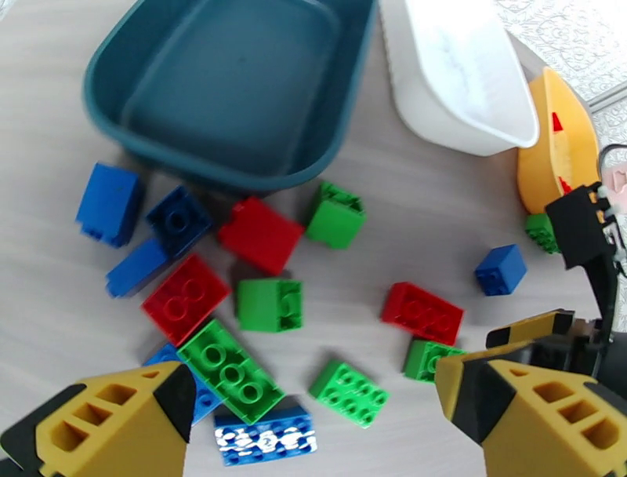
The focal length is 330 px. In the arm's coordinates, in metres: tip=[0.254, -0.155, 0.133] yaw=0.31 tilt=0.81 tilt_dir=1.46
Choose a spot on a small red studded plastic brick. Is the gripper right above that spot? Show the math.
Small red studded plastic brick: at (192, 292)
Going straight down, the gripper lands at: (248, 349)
Offset right in the image ≈ -0.038 m
Offset up in the image ≈ 0.035 m
Image right, in the arm's axes = (cos(yaw), sin(yaw)) = (cos(0.31), sin(0.31)) = (0.952, 0.305)
Image up, in the arm's axes = (-sin(yaw), cos(yaw)) = (-0.305, 0.952)
Move = offset right · image right + offset up · image up = -0.038 · (0.952, 0.305) + 0.035 · (-0.305, 0.952) = (-0.047, 0.022) m
New position = tip + move = (0.254, -0.155) + (-0.047, 0.022) = (0.207, -0.133) m
Distance to move = √((-0.047)² + 0.022²) = 0.052 m
Lined up (within 0.02 m)? 0.052 ≥ 0.02, so no
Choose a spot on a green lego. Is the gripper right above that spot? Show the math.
Green lego: at (340, 388)
Going straight down, the gripper lands at: (248, 349)
Offset right in the image ≈ 0.057 m
Offset up in the image ≈ -0.027 m
Image right, in the arm's axes = (cos(yaw), sin(yaw)) = (cos(0.31), sin(0.31)) = (0.952, 0.305)
Image up, in the arm's axes = (-sin(yaw), cos(yaw)) = (-0.305, 0.952)
Move = offset right · image right + offset up · image up = 0.057 · (0.952, 0.305) + (-0.027) · (-0.305, 0.952) = (0.062, -0.008) m
New position = tip + move = (0.254, -0.155) + (0.062, -0.008) = (0.316, -0.163) m
Distance to move = √(0.062² + (-0.008)²) = 0.063 m
Lined up (within 0.02 m)? 0.063 ≥ 0.02, so no
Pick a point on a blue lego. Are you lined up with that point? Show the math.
Blue lego: at (110, 207)
Going straight down, the gripper lands at: (248, 349)
Offset right in the image ≈ -0.094 m
Offset up in the image ≈ 0.077 m
Image right, in the arm's axes = (cos(yaw), sin(yaw)) = (cos(0.31), sin(0.31)) = (0.952, 0.305)
Image up, in the arm's axes = (-sin(yaw), cos(yaw)) = (-0.305, 0.952)
Move = offset right · image right + offset up · image up = -0.094 · (0.952, 0.305) + 0.077 · (-0.305, 0.952) = (-0.113, 0.045) m
New position = tip + move = (0.254, -0.155) + (-0.113, 0.045) = (0.141, -0.110) m
Distance to move = √((-0.113)² + 0.045²) = 0.122 m
Lined up (within 0.02 m)? 0.122 ≥ 0.02, so no
